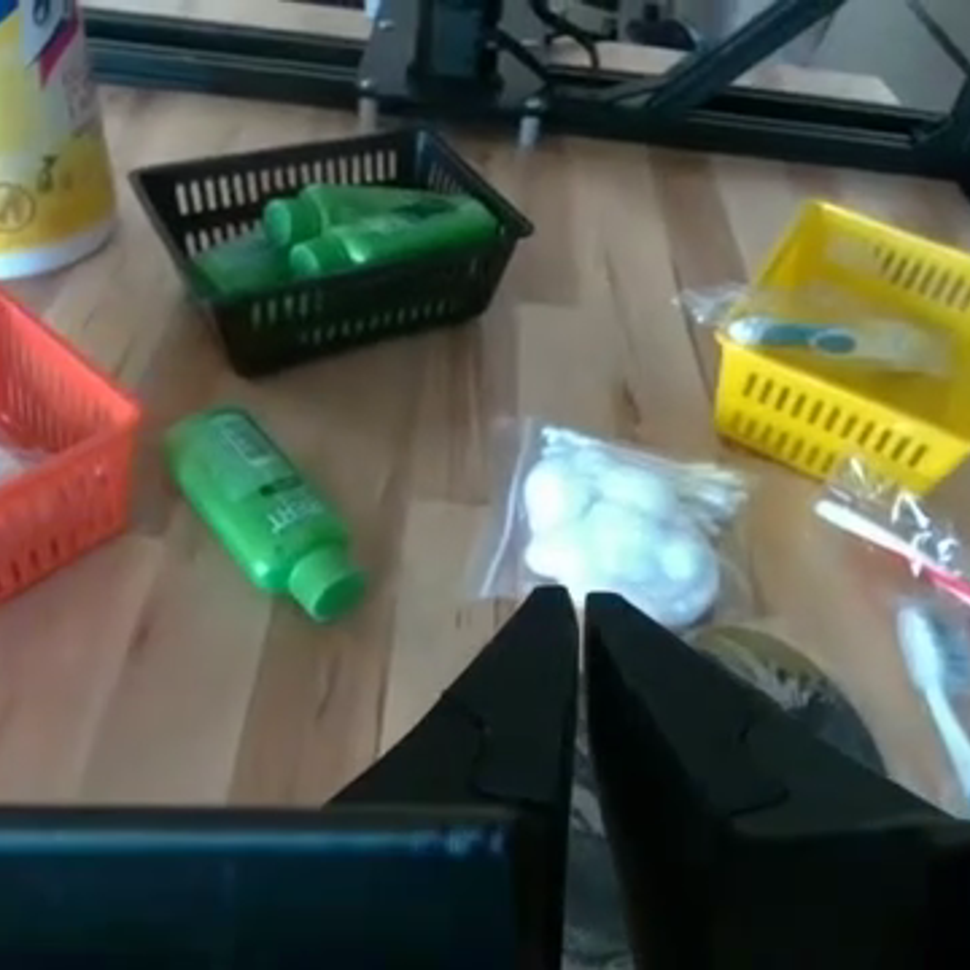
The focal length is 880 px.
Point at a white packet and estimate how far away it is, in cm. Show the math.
Pixel: (610, 524)
Opposite edges: (498, 507), (718, 544)
Size in the image = sqrt((718 - 498)**2 + (544 - 507)**2) = 223 px
Real size ~ 8.6 cm
Depth = focal length * real size / size in the image = 880 * 8.6 / 223 = 33.9 cm
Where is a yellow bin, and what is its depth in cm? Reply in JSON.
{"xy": [812, 408], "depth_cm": 35.2}
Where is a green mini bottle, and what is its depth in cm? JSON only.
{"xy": [321, 206], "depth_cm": 39.1}
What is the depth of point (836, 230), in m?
0.443
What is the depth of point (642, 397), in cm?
40.9
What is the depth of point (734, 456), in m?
0.387
